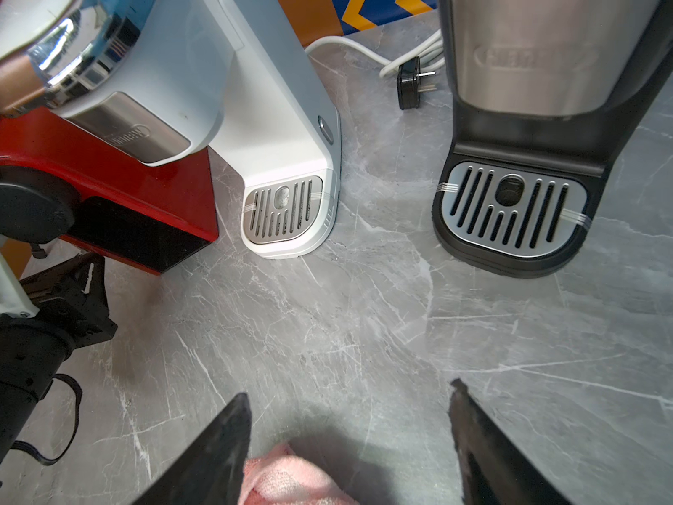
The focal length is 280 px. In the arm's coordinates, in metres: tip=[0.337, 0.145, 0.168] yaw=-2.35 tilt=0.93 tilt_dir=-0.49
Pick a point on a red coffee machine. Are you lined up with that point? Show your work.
Red coffee machine: at (47, 184)
Spot straight below the gripper: (421, 391)
Gap right in the picture ≈ -0.261 m
Gap up in the picture ≈ 0.142 m
Picture right, in the arm's axes = (cos(yaw), sin(yaw)) = (cos(-2.35), sin(-2.35)) = (-0.703, -0.711)
Picture up, in the arm's axes = (-sin(yaw), cos(yaw)) = (0.711, -0.703)
Move = gap right × picture right + gap up × picture up = -0.261 × (-0.703, -0.711) + 0.142 × (0.711, -0.703) = (0.284, 0.086) m
Goal = tip + move = (0.337, 0.145) + (0.284, 0.086) = (0.621, 0.231) m
Distance to move = √(0.284² + 0.086²) = 0.297 m
Lined up (within 0.02 m)? 0.297 ≥ 0.02, so no
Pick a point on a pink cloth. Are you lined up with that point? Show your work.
Pink cloth: at (282, 479)
Spot straight below the gripper: (421, 391)
Gap right in the picture ≈ -0.100 m
Gap up in the picture ≈ -0.055 m
Picture right, in the arm's axes = (cos(yaw), sin(yaw)) = (cos(-2.35), sin(-2.35)) = (-0.703, -0.711)
Picture up, in the arm's axes = (-sin(yaw), cos(yaw)) = (0.711, -0.703)
Move = gap right × picture right + gap up × picture up = -0.100 × (-0.703, -0.711) + (-0.055) × (0.711, -0.703) = (0.031, 0.110) m
Goal = tip + move = (0.337, 0.145) + (0.031, 0.110) = (0.368, 0.255) m
Distance to move = √(0.031² + 0.110²) = 0.114 m
Lined up (within 0.02 m)? 0.114 ≥ 0.02, so no
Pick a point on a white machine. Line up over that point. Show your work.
White machine: at (173, 78)
Spot straight below the gripper: (421, 391)
Gap right in the picture ≈ -0.099 m
Gap up in the picture ≈ 0.155 m
Picture right, in the arm's axes = (cos(yaw), sin(yaw)) = (cos(-2.35), sin(-2.35)) = (-0.703, -0.711)
Picture up, in the arm's axes = (-sin(yaw), cos(yaw)) = (0.711, -0.703)
Move = gap right × picture right + gap up × picture up = -0.099 × (-0.703, -0.711) + 0.155 × (0.711, -0.703) = (0.180, -0.039) m
Goal = tip + move = (0.337, 0.145) + (0.180, -0.039) = (0.517, 0.106) m
Distance to move = √(0.180² + (-0.039)²) = 0.184 m
Lined up before moving (within 0.02 m)? 0.184 ≥ 0.02, so no
